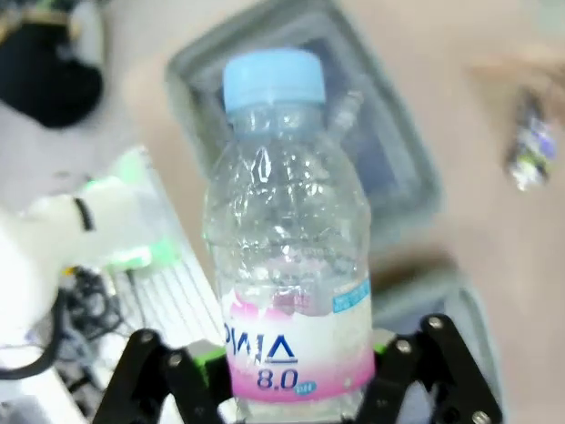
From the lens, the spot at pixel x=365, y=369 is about 4 inches away.
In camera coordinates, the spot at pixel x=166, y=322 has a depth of 24 inches.
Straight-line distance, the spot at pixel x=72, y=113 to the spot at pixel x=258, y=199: 65 inches.
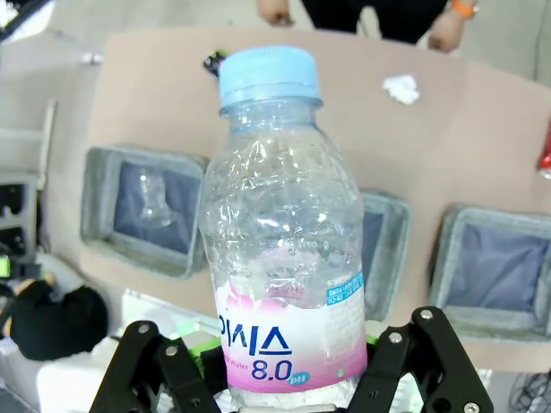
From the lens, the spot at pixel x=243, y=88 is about 4 inches away.
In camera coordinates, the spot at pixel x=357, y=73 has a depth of 22 inches.
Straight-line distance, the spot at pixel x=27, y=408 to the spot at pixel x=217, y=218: 165 inches.
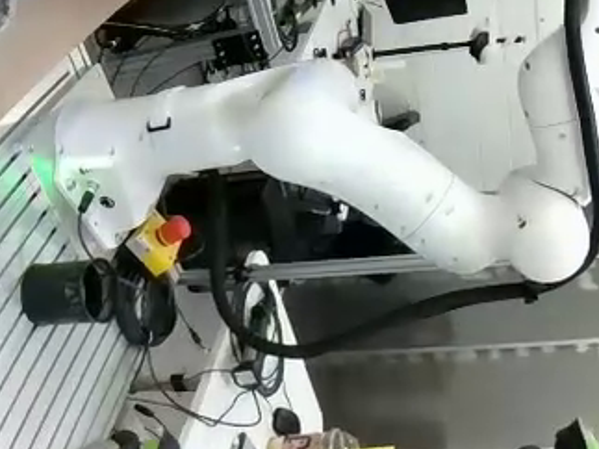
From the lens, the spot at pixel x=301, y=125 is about 29 inches away.
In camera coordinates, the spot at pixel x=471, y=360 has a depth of 114 inches.
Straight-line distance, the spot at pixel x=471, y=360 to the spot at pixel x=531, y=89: 93 inches.
